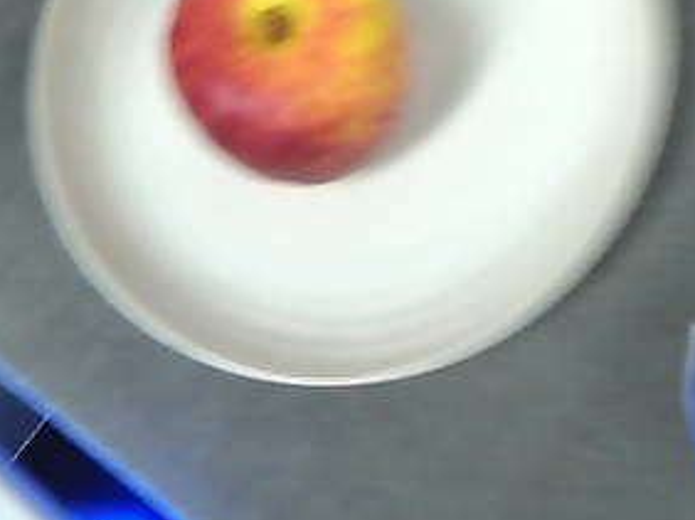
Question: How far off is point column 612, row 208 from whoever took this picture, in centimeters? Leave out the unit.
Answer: 32.9

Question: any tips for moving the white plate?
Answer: keep it level so nothing rolls off

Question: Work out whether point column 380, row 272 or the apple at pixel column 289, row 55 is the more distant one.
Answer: point column 380, row 272

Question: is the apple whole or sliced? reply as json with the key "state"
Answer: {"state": "whole"}

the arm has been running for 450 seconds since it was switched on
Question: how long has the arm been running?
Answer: 450 seconds

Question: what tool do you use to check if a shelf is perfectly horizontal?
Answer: a spirit level

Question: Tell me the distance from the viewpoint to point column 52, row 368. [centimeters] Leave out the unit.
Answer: 37.4

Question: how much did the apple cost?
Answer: i can't tell its price from a photo.

